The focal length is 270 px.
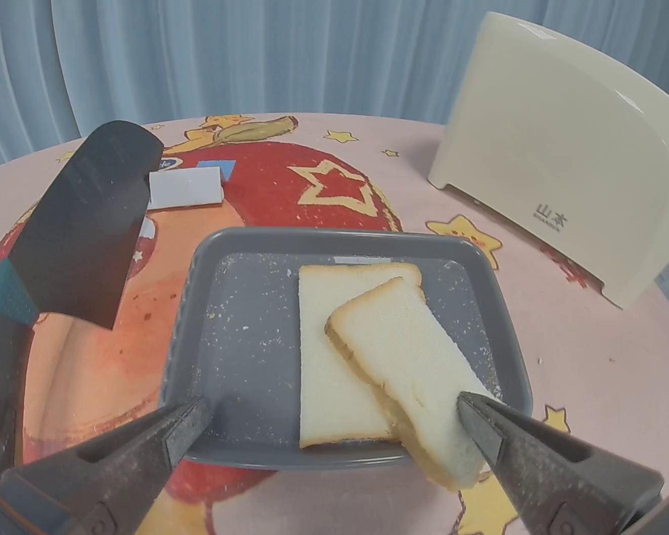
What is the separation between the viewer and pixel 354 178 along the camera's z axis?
0.236 metres

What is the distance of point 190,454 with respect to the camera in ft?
0.249

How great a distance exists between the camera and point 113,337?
0.107 m

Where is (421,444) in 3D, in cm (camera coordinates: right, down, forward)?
(3.0, 5.9, 7.7)

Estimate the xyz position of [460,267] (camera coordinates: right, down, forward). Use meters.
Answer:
(0.078, 0.000, 0.155)

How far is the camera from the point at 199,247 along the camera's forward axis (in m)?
0.138

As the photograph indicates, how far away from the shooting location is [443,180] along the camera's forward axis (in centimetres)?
23.4

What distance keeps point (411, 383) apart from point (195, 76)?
94.5cm

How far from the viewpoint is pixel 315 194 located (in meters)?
0.211

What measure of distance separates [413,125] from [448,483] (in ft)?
1.455

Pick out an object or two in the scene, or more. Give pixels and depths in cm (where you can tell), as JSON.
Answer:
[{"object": "desk", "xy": [324, 532]}, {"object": "top bread slice", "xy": [411, 370], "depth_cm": 9.4}, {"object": "tray", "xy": [243, 331], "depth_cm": 11.6}]

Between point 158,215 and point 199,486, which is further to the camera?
point 158,215

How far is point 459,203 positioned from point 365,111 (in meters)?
0.789

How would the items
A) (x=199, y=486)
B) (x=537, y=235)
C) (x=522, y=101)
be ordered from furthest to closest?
1. (x=537, y=235)
2. (x=522, y=101)
3. (x=199, y=486)

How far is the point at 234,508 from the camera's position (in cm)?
7.1

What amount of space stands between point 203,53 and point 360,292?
891mm

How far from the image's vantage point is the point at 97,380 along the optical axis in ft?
0.299

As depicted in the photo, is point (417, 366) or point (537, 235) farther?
point (537, 235)
